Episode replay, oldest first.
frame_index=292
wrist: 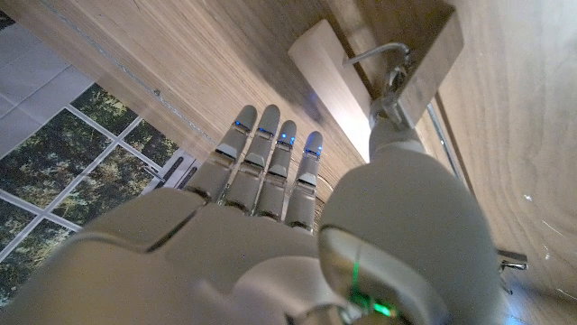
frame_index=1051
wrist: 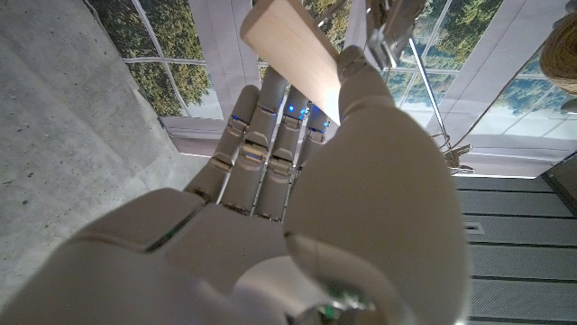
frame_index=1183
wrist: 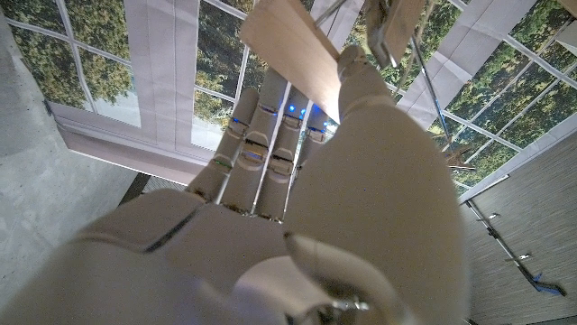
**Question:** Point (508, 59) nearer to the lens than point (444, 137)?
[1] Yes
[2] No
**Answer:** [1]

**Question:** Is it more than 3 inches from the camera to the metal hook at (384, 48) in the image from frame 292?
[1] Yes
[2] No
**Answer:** [1]

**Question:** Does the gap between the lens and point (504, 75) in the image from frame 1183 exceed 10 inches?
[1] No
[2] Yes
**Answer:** [2]

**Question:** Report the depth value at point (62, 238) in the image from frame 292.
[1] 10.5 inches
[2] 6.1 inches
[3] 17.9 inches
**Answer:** [3]

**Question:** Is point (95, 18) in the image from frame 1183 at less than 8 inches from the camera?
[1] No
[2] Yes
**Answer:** [1]

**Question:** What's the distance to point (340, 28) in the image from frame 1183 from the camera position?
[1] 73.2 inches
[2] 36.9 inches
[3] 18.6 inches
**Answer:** [3]

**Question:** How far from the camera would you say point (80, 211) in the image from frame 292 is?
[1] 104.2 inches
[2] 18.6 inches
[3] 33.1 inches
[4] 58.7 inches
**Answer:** [2]

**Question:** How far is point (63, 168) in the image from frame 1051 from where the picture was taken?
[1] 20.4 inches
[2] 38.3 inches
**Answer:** [1]

